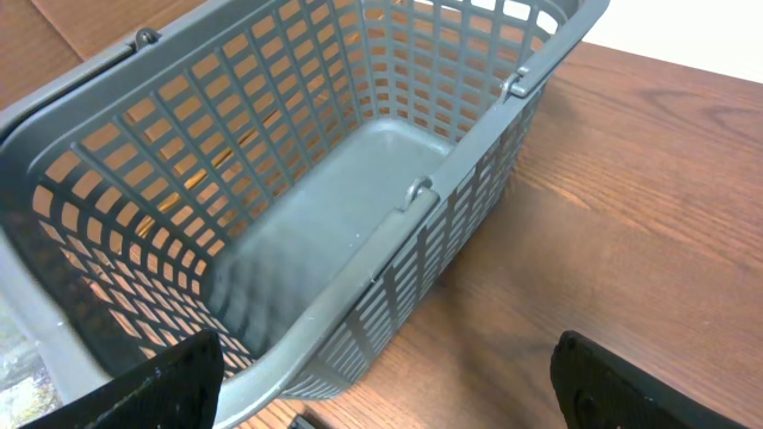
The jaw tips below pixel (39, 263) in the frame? Yes.
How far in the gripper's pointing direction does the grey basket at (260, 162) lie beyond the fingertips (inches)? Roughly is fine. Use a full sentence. Counting only the direction the gripper points, the grey basket at (260, 162) is ahead of the jaw tips by 15 in.
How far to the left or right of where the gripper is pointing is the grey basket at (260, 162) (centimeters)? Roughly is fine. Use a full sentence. The sideways correction needed to align the end effector with the grey basket at (260, 162) is 15 cm left.
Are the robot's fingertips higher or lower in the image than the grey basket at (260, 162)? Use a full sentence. In the image, the robot's fingertips appear lower than the grey basket at (260, 162).
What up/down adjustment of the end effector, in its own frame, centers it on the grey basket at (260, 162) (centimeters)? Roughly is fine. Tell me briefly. It's 8 cm down in the gripper's frame.
